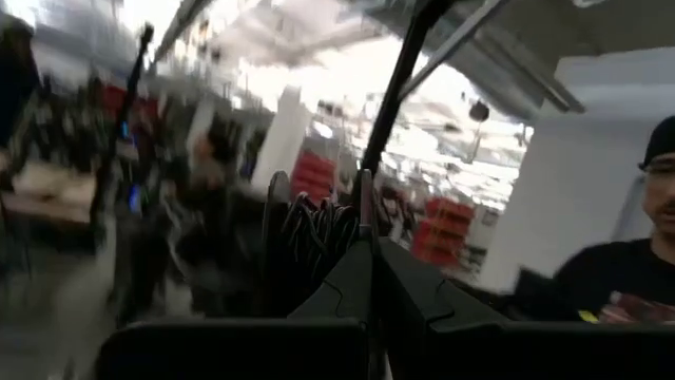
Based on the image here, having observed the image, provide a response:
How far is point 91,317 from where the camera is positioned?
7.203 ft

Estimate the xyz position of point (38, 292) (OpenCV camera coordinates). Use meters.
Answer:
(-1.959, 0.651, 2.199)

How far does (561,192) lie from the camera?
313.1 cm

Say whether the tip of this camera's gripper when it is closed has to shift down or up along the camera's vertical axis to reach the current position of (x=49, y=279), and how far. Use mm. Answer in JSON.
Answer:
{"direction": "down", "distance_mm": 586}

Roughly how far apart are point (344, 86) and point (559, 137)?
8.640ft

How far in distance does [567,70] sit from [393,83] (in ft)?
11.189

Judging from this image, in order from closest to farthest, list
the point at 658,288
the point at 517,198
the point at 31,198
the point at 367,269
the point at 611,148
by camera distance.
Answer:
1. the point at 367,269
2. the point at 658,288
3. the point at 31,198
4. the point at 611,148
5. the point at 517,198

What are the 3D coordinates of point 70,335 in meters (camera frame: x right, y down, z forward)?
(-1.576, 0.832, 1.976)

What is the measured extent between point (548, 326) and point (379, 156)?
73.1 cm

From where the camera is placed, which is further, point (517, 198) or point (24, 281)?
point (517, 198)

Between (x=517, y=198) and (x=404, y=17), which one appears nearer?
(x=404, y=17)

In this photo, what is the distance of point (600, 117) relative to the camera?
9.874 ft

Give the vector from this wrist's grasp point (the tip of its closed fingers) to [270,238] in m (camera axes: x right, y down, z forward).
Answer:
(-0.034, -0.003, 0.010)

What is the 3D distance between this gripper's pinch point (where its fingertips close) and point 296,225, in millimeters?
28

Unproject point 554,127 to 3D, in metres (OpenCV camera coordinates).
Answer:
(2.085, -0.637, 3.290)

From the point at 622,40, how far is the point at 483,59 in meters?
1.077

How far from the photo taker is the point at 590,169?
9.835ft

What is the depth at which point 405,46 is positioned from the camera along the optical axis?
0.745 metres

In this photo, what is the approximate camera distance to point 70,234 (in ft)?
9.310

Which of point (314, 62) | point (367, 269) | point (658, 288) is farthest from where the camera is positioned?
point (314, 62)

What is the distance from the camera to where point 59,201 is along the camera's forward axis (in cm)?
174.4

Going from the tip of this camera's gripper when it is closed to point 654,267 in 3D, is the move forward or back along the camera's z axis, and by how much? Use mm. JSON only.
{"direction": "forward", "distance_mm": 528}

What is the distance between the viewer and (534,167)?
11.008 ft

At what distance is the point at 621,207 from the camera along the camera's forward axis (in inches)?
109.22

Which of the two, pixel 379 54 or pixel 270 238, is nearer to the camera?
pixel 270 238

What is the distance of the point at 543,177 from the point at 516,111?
2.982 ft

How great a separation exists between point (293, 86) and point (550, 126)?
319.8 centimetres
